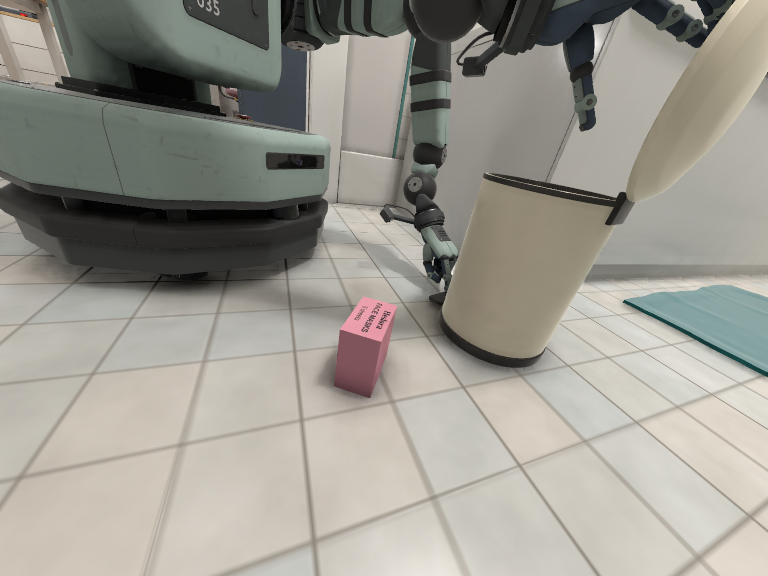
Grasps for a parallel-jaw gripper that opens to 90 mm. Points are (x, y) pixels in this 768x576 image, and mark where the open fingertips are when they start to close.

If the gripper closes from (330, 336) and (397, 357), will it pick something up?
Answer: Yes

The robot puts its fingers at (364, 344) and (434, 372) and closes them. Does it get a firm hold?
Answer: No

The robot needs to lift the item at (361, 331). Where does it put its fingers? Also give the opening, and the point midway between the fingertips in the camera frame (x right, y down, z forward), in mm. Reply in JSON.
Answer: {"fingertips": [[336, 326], [401, 351]], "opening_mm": 84, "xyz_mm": [-19, 59, 315]}

